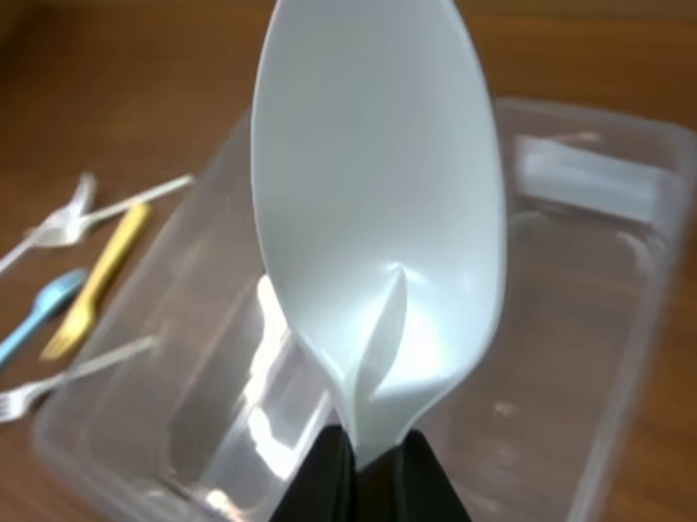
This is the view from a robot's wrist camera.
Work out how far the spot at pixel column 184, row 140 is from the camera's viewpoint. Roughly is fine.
60 centimeters
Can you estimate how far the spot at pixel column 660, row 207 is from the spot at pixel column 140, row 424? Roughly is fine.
39 centimeters
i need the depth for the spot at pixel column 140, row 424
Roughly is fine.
46 centimeters
